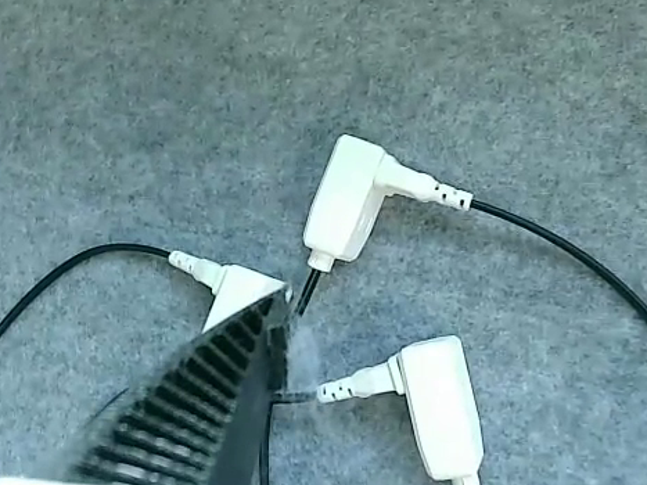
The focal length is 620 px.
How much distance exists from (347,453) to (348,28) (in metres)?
0.192

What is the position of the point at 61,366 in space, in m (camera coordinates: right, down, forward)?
(-0.132, 0.062, 0.317)

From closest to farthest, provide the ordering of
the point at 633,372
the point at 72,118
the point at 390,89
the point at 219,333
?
the point at 219,333
the point at 633,372
the point at 390,89
the point at 72,118

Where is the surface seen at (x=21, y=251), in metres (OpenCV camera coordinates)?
(-0.161, 0.005, 0.334)

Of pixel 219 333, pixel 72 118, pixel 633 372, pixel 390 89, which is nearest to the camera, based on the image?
pixel 219 333

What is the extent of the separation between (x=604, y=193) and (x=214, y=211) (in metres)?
0.173

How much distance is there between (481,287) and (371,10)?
138 millimetres

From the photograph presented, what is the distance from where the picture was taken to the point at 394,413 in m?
0.264

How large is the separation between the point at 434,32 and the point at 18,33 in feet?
0.778

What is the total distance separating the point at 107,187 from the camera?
32.2cm

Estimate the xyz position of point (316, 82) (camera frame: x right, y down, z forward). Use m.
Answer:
(-0.003, -0.076, 0.295)

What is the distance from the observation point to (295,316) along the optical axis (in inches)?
11.08

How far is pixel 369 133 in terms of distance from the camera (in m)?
0.283

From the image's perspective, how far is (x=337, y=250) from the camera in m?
0.254

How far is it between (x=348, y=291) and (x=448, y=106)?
9.3cm

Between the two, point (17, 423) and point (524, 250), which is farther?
point (17, 423)

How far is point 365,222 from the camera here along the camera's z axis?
263 mm

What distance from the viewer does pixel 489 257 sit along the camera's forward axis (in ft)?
0.855

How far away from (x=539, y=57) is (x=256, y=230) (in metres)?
0.146

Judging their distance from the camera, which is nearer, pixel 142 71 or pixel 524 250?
pixel 524 250

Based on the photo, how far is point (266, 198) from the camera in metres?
0.294

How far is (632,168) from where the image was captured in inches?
9.80
